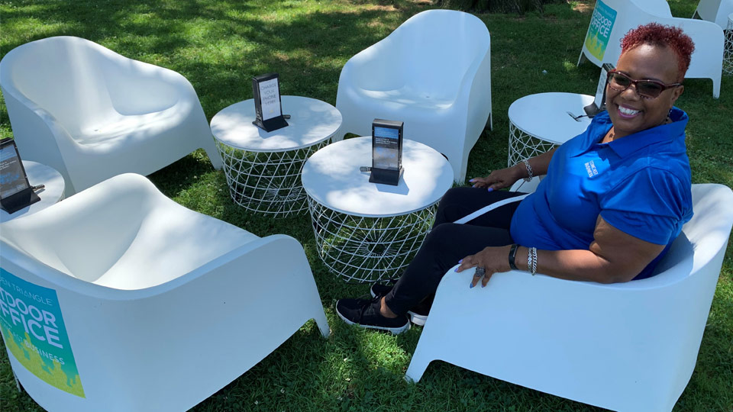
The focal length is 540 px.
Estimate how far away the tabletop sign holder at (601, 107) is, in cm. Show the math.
Endpoints: (612, 64), (589, 118)
True size ≈ 32.8 cm
Size in the image = √((612 − 589)² + (118 − 64)²) = 59 px
Depth = focal length × true size ÷ size in the image = 540 × 32.8 ÷ 59 = 300.2 cm
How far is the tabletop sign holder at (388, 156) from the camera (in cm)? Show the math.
Endpoints: (388, 120), (385, 184)
True size ≈ 29.6 cm
Size in the image = √((388 − 385)² + (184 − 120)²) = 64 px
Depth = focal length × true size ÷ size in the image = 540 × 29.6 ÷ 64 = 249.8 cm
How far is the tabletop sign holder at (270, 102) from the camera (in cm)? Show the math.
Endpoints: (259, 76), (274, 130)
True size ≈ 31.7 cm
Size in the image = √((274 − 259)² + (130 − 76)²) = 56 px
Depth = focal length × true size ÷ size in the image = 540 × 31.7 ÷ 56 = 305.7 cm
